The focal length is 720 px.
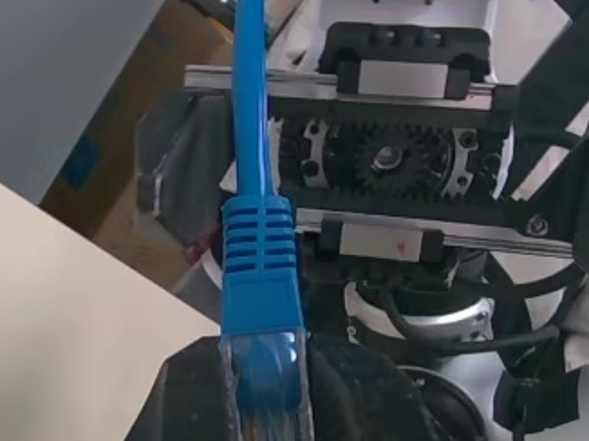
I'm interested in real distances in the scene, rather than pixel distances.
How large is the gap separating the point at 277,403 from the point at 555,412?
0.906 ft

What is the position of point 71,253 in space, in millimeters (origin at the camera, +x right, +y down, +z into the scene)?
(-177, 26, 549)

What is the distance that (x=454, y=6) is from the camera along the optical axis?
17.4 centimetres

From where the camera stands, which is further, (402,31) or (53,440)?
(53,440)

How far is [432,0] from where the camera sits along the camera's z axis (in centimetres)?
17.3

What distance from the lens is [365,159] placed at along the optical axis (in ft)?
0.570

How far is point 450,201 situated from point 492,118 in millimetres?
21

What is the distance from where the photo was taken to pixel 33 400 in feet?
1.231

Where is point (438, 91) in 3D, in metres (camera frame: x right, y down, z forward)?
(0.032, -0.029, 0.169)

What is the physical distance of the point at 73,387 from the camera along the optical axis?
407 mm

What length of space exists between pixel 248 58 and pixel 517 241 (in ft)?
0.268

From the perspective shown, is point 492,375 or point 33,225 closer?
point 492,375

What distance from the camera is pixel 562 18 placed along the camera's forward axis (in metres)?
0.901

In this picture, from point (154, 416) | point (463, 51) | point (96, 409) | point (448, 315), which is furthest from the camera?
point (96, 409)

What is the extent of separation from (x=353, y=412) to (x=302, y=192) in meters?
0.105

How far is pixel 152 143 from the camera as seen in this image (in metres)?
0.133

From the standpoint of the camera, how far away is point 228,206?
0.360ft

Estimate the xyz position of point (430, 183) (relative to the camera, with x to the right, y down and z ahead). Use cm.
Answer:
(3.2, -0.8, 17.4)

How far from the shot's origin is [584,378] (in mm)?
337

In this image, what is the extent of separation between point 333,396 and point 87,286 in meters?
0.472

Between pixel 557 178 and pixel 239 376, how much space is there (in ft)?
0.343

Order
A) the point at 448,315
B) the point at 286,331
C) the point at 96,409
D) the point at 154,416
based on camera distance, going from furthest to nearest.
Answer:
the point at 96,409 > the point at 448,315 > the point at 286,331 > the point at 154,416
